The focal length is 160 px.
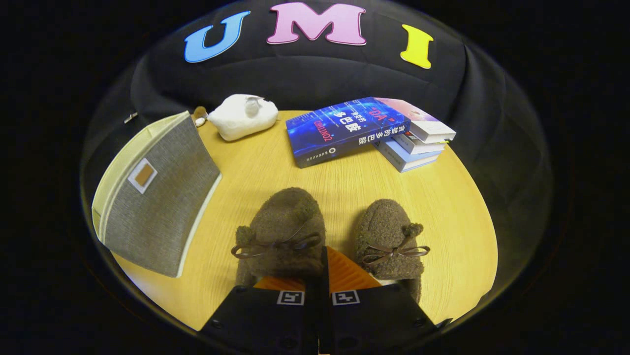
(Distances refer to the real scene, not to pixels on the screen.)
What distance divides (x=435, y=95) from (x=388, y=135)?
22.50 inches

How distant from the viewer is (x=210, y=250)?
0.640 ft

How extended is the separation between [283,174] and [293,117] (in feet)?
0.932

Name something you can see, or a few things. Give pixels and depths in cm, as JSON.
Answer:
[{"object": "yellow wooden table", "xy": [443, 197], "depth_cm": 27.4}]

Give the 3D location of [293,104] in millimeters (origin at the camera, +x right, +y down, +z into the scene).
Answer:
(-101, -361, 563)

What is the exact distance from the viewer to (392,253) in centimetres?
13.9

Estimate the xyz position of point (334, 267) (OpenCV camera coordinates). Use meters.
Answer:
(0.012, 0.073, 0.107)

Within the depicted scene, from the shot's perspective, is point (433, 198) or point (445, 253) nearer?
point (445, 253)

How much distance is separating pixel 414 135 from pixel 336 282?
0.371 meters

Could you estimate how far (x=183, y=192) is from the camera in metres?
0.190

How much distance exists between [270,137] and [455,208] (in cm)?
49.0

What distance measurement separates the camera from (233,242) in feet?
0.695

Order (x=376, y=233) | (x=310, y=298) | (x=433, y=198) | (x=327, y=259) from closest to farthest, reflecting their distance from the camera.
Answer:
(x=310, y=298)
(x=327, y=259)
(x=376, y=233)
(x=433, y=198)

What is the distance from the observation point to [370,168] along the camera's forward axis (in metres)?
0.328

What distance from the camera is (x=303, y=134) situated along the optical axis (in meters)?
0.333

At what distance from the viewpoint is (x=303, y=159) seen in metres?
0.307

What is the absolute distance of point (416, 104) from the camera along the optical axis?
1.817 ft

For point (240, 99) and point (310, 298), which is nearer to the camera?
point (310, 298)
